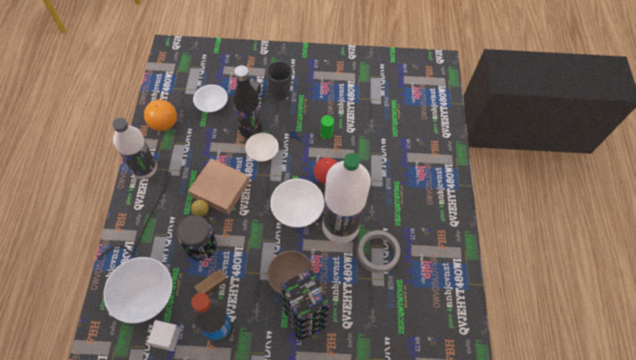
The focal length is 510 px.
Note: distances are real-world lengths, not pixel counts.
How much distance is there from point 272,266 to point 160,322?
263 mm

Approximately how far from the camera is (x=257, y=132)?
4.312 feet

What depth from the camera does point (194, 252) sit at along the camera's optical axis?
1.111 meters

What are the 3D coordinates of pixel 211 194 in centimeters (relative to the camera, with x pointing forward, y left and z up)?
(120.8, 25.2, -3.5)

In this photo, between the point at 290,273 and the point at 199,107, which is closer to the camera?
the point at 290,273

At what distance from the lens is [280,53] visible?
4.804 ft

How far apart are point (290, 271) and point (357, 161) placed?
35.0cm

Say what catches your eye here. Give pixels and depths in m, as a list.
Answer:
- box [219,186]: 1.219 m
- ball [199,208]: 1.186 m
- bowl [210,98]: 1.377 m

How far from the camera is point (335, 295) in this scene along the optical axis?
1.135m

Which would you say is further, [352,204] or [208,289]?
[208,289]

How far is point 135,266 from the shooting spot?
1125 mm

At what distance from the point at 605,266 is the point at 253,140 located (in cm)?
148.7

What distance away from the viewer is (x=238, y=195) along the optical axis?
1229mm

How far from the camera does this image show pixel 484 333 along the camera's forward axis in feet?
3.624

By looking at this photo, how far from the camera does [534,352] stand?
179.4cm

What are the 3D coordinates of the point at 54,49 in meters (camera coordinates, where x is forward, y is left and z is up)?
(2.386, 1.236, 0.610)

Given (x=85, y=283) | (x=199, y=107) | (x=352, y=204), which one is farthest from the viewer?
(x=85, y=283)

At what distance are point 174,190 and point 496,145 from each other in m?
1.453
